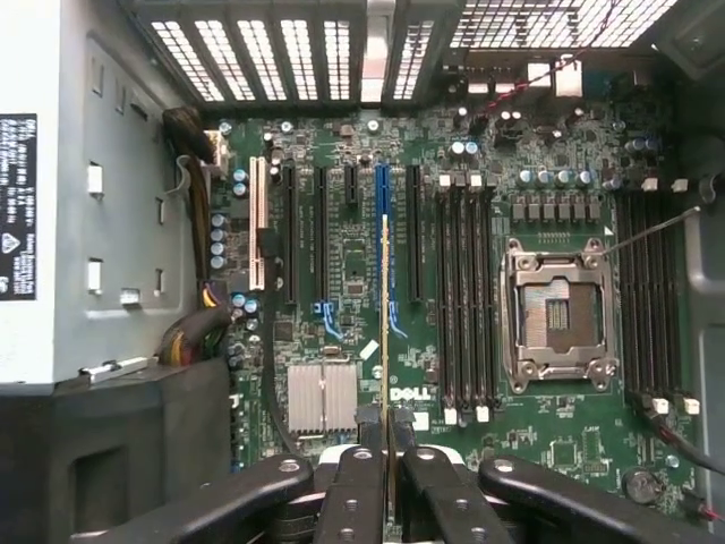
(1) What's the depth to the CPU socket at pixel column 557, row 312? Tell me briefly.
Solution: The depth of the CPU socket at pixel column 557, row 312 is 29.6 centimetres.
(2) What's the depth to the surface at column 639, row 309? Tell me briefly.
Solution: The depth of the surface at column 639, row 309 is 29.7 centimetres.
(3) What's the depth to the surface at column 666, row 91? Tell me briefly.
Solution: The depth of the surface at column 666, row 91 is 31.0 centimetres.
